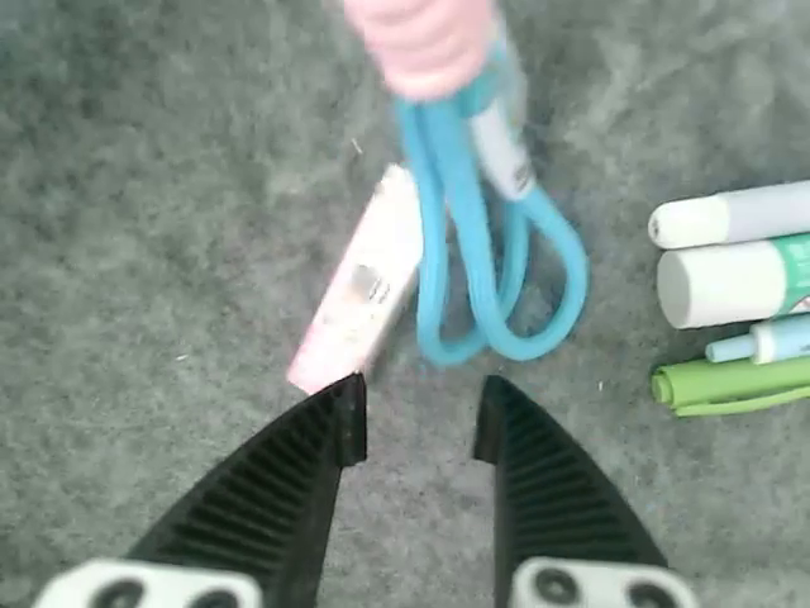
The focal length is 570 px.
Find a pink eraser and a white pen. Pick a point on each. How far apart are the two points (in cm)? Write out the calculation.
Pink eraser: at (361, 297), depth ≈ 14.4 cm
White pen: at (733, 213), depth ≈ 13.4 cm
Gap across the image ≈ 9.0 cm
Depth gap = 14.4 - 13.4 = 1.0 cm
Distance = √(gap across the image² + depth gap²) = √(9.0² + 1.0²) = 9.1 cm
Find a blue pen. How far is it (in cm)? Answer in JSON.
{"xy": [765, 338], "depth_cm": 14.5}
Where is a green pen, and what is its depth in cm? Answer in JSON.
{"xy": [733, 384], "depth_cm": 14.9}
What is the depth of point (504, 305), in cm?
14.7
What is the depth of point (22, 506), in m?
0.172
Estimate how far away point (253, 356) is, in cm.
15.5
